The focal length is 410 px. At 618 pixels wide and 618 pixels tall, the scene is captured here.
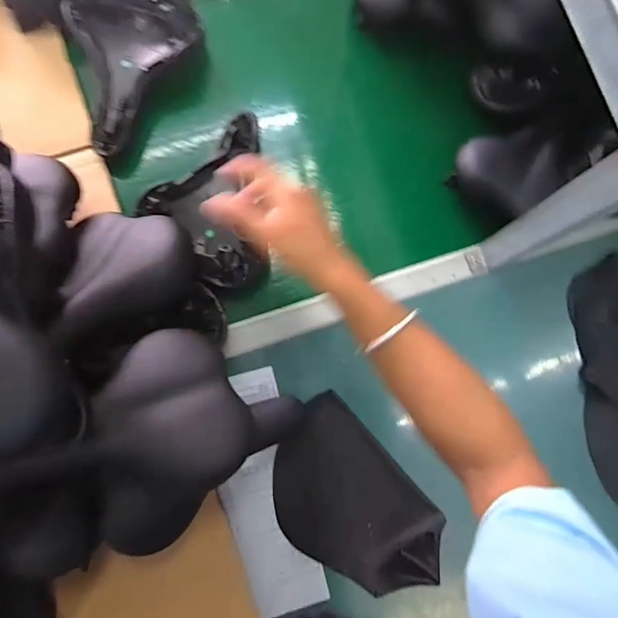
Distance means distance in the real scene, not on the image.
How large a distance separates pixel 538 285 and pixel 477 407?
382 mm

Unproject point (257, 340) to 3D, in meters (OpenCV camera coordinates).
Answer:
(-0.070, 0.042, 0.556)

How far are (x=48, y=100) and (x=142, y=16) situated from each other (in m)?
0.20

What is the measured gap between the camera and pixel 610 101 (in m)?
0.34

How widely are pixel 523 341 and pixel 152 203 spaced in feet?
1.91

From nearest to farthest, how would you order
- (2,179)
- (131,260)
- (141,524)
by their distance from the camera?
(2,179) → (141,524) → (131,260)

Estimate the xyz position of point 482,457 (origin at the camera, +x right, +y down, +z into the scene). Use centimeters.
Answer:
(13.4, 11.6, 31.7)

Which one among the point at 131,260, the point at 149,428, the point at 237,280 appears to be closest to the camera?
the point at 149,428

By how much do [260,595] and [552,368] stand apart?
0.51 meters

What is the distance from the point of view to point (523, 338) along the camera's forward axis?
645 millimetres

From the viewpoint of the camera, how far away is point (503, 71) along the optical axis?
58.2cm

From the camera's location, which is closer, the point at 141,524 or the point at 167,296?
the point at 141,524

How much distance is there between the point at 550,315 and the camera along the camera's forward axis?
61.1 cm

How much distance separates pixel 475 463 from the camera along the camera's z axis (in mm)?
321

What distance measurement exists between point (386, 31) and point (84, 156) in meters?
0.49

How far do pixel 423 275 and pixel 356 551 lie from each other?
0.38 m

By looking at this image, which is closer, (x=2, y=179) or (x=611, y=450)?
(x=2, y=179)

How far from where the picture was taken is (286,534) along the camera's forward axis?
0.52 meters

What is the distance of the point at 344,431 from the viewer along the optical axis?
1.802 feet

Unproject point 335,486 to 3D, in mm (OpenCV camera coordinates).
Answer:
(35, 234, 538)

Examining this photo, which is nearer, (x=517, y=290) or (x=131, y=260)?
(x=131, y=260)

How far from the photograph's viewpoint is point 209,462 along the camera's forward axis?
40.9 centimetres

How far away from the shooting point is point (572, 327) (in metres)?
0.59
